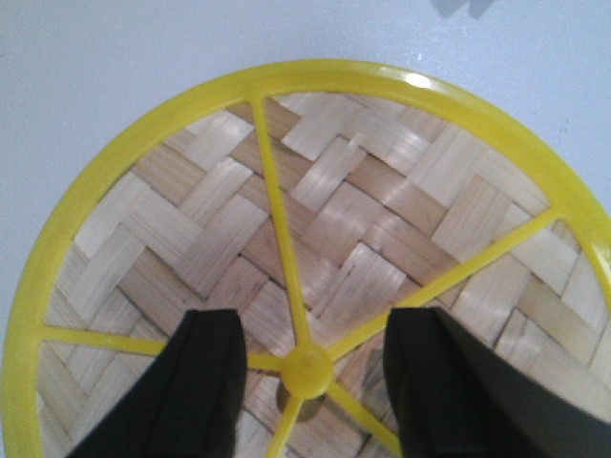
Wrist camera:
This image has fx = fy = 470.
What's the camera's distance to the spot at pixel (200, 419)?
Seen from the camera, the spot at pixel (200, 419) lies at a depth of 8 centimetres.
What's the camera's distance to the spot at pixel (579, 232)?
Seen from the camera, the spot at pixel (579, 232) lies at a depth of 16 centimetres.
What's the camera's distance to the spot at pixel (220, 348)?
Seen from the camera, the spot at pixel (220, 348) lies at a depth of 10 centimetres.
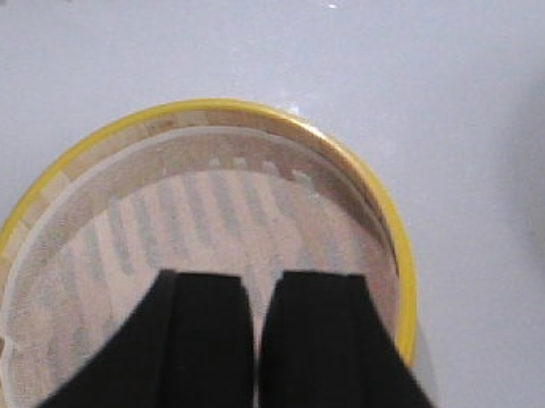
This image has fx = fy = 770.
What's the camera's distance to the spot at pixel (84, 334)?
Seen from the camera, the spot at pixel (84, 334) lies at a depth of 43 centimetres.
What's the camera's distance to the spot at pixel (274, 185)?
Seen from the camera, the spot at pixel (274, 185) lies at a depth of 45 centimetres.
What's the camera's distance to the spot at pixel (360, 94)?
Seen from the camera, the spot at pixel (360, 94) lies at a depth of 50 centimetres.
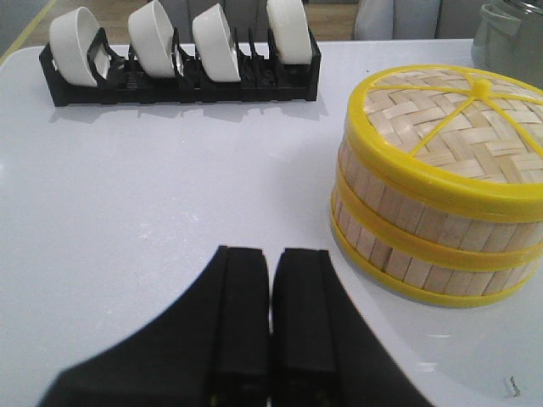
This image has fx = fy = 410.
What's the camera's distance to the spot at pixel (36, 344)?
Seen from the camera, the spot at pixel (36, 344) lies at a depth of 35 centimetres.
What's the camera's distance to the spot at pixel (86, 102)?
Seen from the camera, the spot at pixel (86, 102) lies at a depth of 64 centimetres.
What's the camera's distance to the spot at pixel (441, 298)?
Seen from the camera, the spot at pixel (441, 298) lies at a depth of 39 centimetres.
